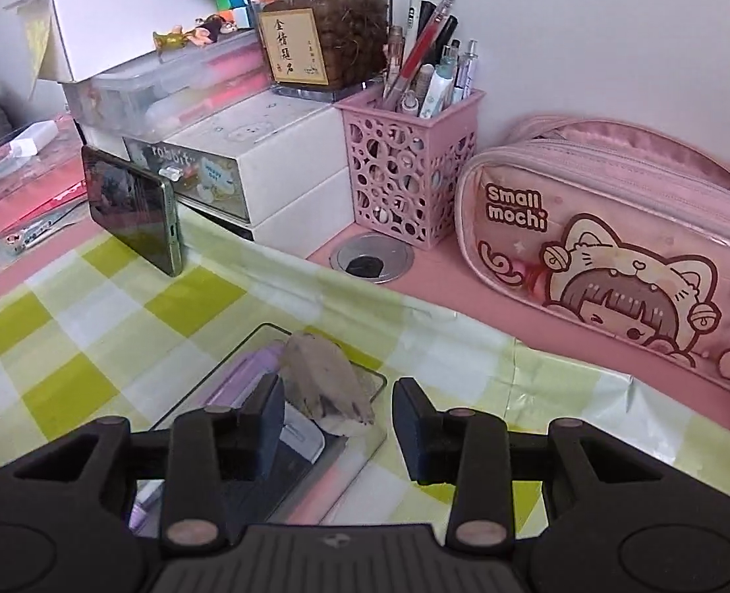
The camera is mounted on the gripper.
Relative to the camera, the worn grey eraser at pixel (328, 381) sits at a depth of 189 millimetres.
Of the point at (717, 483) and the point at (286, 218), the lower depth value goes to the point at (717, 483).
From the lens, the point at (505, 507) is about 65 millimetres away.
